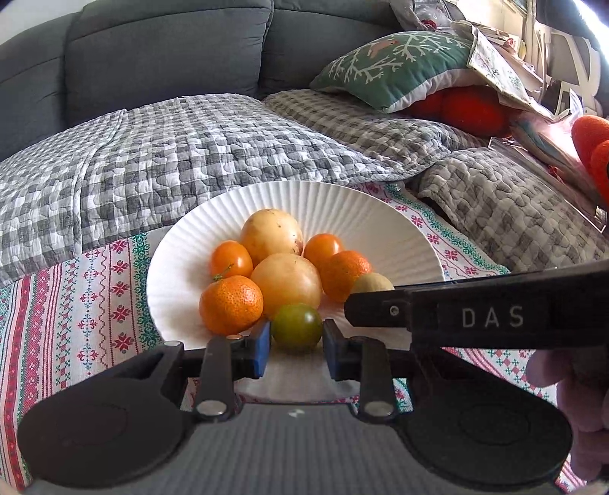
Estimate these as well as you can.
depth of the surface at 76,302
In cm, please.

19.1

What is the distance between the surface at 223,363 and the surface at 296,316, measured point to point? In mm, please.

74

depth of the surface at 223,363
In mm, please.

83

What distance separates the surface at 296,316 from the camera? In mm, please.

154

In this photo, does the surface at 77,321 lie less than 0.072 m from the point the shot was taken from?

No.

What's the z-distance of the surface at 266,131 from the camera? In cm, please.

35.2

